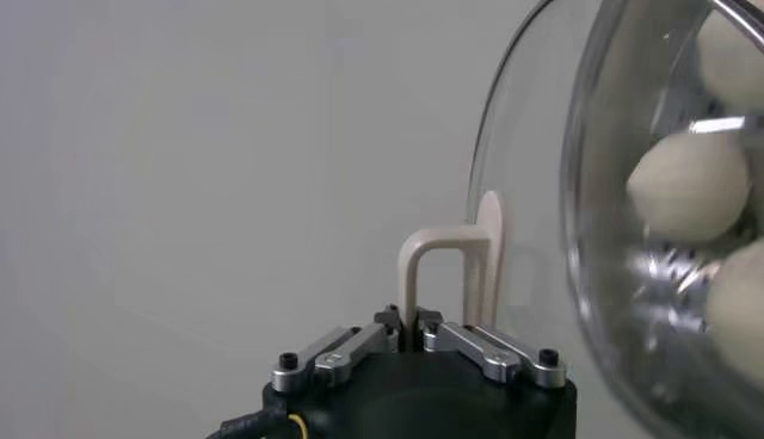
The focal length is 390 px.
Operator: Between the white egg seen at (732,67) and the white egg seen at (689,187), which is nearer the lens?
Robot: the white egg seen at (732,67)
